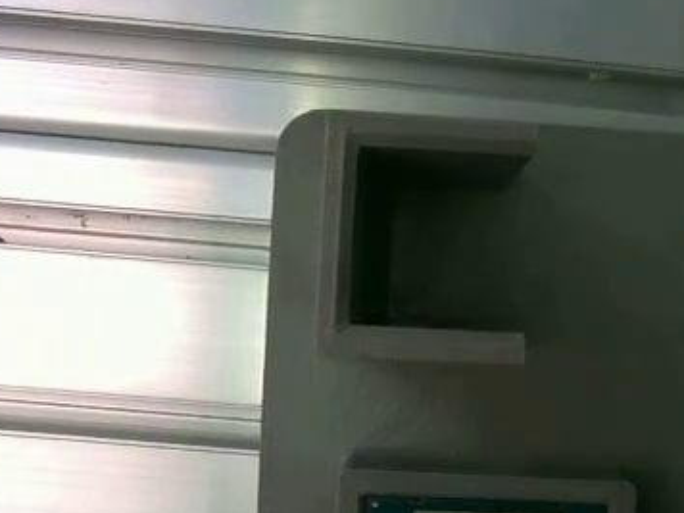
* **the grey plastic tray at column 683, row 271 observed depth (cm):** 14.9
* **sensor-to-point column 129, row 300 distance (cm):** 16.6
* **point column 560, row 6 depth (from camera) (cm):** 16.1
